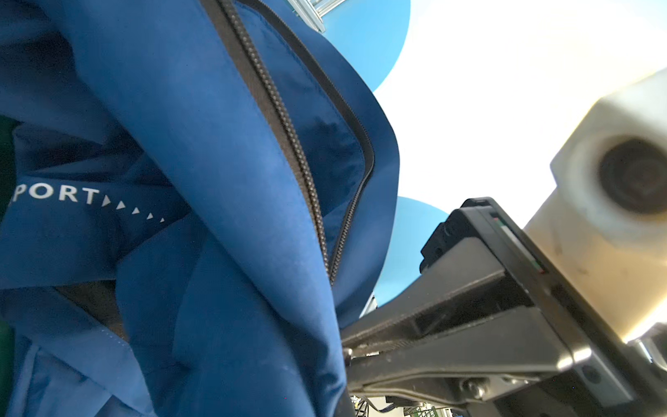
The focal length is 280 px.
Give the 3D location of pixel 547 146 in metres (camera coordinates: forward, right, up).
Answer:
(0.642, 0.466, 0.125)

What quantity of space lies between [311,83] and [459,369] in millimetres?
200

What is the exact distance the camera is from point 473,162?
0.690 meters

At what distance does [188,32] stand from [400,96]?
0.718 meters

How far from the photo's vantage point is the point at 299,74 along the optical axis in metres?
0.222

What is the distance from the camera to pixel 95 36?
0.078 m

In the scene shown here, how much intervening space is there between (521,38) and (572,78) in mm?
130

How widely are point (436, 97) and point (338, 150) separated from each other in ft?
1.875

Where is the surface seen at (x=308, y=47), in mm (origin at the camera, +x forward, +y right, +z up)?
(224, -21, 117)

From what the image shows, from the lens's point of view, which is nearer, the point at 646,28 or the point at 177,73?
the point at 177,73

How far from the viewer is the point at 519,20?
2.099 ft

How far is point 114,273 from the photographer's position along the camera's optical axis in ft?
0.496

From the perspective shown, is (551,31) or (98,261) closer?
(98,261)

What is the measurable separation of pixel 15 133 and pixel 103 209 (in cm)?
7.1

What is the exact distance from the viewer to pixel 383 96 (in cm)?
74.1

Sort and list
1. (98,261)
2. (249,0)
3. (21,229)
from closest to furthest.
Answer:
1. (21,229)
2. (98,261)
3. (249,0)

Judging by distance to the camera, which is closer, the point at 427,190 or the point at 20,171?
the point at 20,171

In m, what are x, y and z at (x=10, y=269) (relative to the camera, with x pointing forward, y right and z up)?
(0.114, -0.143, -0.025)

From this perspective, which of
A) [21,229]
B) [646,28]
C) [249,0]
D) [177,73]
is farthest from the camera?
[646,28]

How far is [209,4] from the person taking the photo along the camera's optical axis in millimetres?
78

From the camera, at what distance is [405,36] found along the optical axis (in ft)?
2.337

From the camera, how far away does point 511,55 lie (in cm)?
64.9
